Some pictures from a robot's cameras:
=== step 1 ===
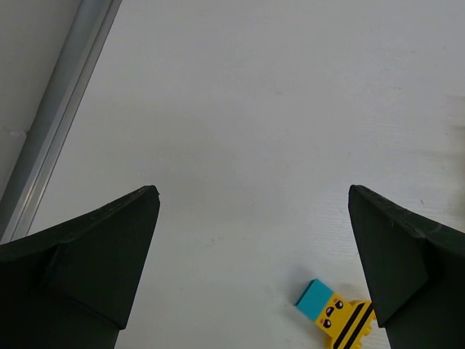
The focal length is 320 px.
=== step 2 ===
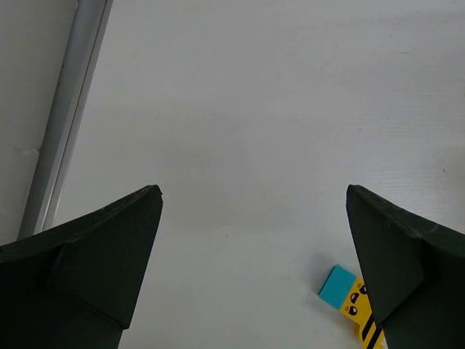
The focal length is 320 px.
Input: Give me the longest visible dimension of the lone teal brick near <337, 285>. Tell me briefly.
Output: About 3.1 centimeters.
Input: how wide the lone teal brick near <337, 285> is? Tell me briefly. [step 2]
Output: My estimate is 2.1 centimeters.
